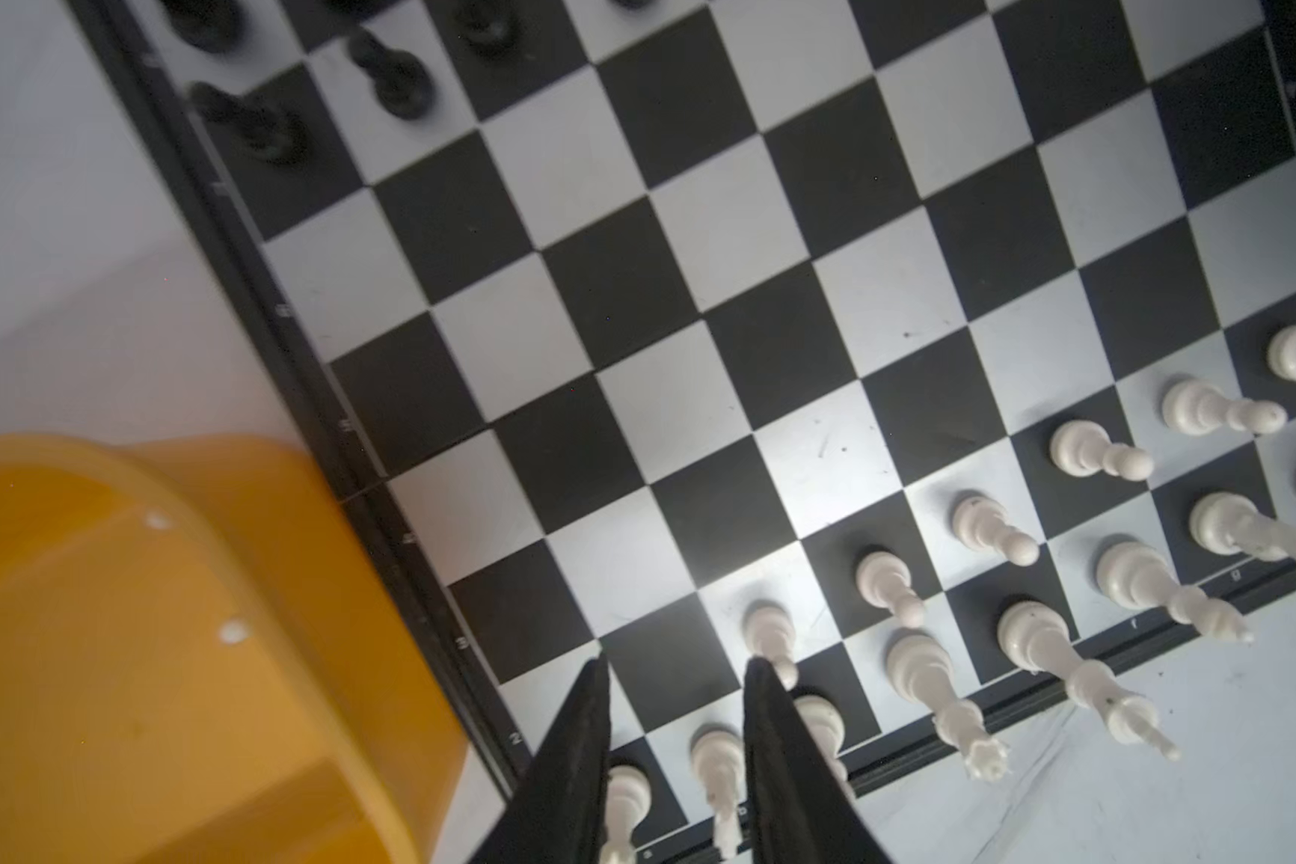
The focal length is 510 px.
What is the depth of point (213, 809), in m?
0.184
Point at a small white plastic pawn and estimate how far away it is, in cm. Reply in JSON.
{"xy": [770, 633], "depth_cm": 15.5}
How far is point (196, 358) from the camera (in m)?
0.168
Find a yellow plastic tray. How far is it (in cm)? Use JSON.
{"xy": [122, 665], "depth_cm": 17.7}
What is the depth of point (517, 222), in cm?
14.6
